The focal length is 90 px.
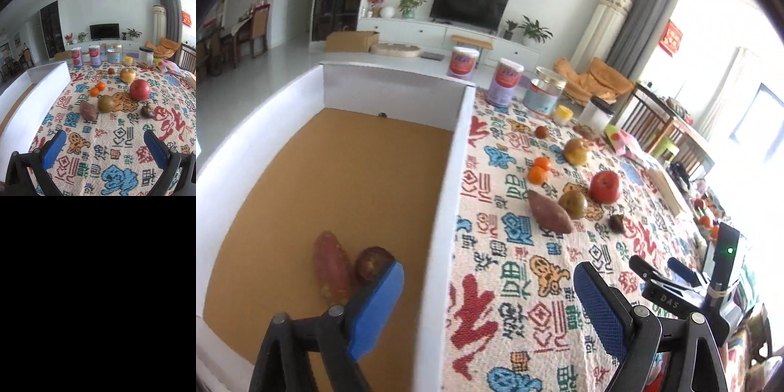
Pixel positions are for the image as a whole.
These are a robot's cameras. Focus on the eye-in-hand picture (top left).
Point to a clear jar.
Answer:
(114,52)

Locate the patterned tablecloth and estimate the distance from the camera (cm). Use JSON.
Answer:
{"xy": [118, 158], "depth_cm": 16.2}

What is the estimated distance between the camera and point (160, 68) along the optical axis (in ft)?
1.33

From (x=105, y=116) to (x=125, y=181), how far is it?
0.18 metres

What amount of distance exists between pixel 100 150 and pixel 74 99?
0.20m

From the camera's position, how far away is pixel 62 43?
2667 mm

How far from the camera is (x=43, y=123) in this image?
0.842 ft

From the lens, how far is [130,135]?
0.20 m

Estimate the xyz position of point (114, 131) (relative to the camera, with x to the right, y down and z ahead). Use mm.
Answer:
(40, 81, 213)

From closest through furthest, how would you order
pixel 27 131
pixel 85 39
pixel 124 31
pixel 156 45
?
pixel 27 131
pixel 156 45
pixel 124 31
pixel 85 39

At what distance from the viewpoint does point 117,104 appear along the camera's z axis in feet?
0.92

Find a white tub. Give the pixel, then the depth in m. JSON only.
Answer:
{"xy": [146, 56], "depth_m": 0.418}

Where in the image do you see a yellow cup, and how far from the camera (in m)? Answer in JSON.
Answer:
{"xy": [129, 60], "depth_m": 0.474}

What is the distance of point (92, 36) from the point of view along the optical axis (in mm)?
2457

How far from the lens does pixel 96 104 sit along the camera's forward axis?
0.29 meters

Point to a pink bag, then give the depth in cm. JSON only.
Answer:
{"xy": [168, 67], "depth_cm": 38.2}

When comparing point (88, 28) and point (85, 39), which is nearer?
point (88, 28)

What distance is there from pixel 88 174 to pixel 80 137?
94 millimetres

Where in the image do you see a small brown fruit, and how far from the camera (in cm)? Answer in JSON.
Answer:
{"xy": [111, 71], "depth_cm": 41.9}

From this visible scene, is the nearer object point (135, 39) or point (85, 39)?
point (135, 39)

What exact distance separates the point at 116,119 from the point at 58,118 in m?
0.18

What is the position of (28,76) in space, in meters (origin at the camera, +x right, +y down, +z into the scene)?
(-0.424, -0.135, 0.439)

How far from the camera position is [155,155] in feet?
0.22
